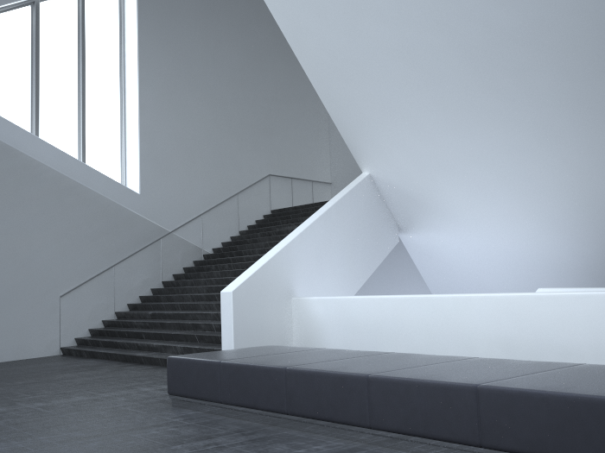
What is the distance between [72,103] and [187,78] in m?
3.51

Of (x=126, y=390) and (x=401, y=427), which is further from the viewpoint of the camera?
(x=126, y=390)

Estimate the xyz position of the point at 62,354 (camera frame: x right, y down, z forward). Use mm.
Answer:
(-5241, 2789, 17290)

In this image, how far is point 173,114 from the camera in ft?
67.2

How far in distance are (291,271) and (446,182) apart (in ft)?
12.5

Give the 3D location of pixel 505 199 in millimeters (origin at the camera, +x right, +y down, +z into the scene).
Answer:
(3820, -503, 14255)

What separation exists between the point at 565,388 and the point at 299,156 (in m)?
20.2

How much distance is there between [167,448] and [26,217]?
11.3 m

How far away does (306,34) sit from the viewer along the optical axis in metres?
13.9

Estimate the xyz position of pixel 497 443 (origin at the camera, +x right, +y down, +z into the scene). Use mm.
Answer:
(1358, 1514, 5350)

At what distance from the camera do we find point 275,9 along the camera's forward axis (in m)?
13.8

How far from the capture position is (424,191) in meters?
16.1

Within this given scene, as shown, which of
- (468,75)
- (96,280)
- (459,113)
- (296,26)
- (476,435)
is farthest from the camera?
(96,280)

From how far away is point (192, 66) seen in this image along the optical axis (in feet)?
69.5

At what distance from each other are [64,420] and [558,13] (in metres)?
7.60

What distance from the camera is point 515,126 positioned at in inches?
477

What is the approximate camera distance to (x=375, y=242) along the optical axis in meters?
17.1

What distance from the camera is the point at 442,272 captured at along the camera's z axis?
19.2 meters

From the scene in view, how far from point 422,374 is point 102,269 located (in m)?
13.3

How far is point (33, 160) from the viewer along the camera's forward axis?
17.0 metres

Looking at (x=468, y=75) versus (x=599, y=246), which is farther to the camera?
(x=599, y=246)

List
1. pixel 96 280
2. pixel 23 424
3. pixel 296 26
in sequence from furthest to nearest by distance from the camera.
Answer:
pixel 96 280 → pixel 296 26 → pixel 23 424

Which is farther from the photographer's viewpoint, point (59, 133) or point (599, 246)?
point (59, 133)
